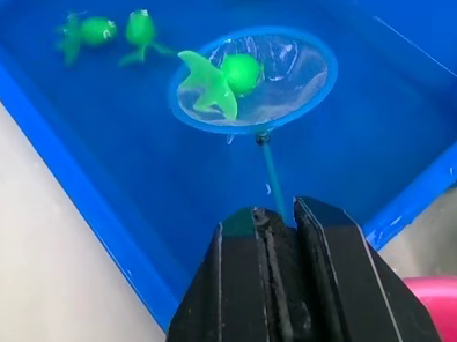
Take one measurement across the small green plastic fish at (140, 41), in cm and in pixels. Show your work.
Physical size: about 2.5 cm
Edge pixels: (133, 13), (145, 58)
Size in the image = sqrt((145 - 133)^2 + (58 - 13)^2) = 47 px
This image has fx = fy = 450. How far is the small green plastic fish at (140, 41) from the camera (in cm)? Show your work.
Depth = focal length * physical size / size in the image = 450 * 2.5 / 47 = 23.9 cm
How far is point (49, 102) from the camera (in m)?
0.27
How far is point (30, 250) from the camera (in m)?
0.24
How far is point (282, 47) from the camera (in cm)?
22.0
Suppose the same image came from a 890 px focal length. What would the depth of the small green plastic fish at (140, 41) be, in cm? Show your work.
Depth = focal length * physical size / size in the image = 890 * 2.5 / 47 = 47.3 cm
